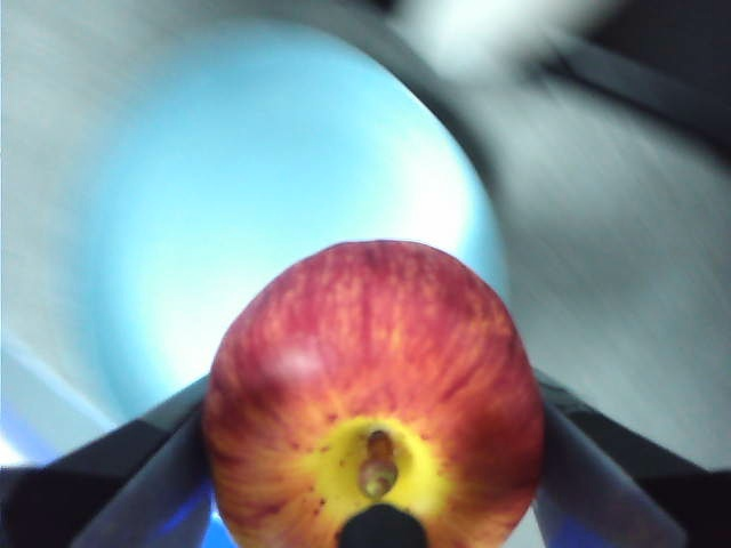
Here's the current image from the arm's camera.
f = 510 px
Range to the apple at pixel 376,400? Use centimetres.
~7.8 centimetres

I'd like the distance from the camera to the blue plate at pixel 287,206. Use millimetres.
~247 millimetres

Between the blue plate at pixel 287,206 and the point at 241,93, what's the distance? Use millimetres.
~59 millimetres

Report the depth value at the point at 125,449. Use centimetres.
~7.0 centimetres

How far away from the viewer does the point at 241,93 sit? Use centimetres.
~25.0 centimetres

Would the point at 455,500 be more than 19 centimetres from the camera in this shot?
No

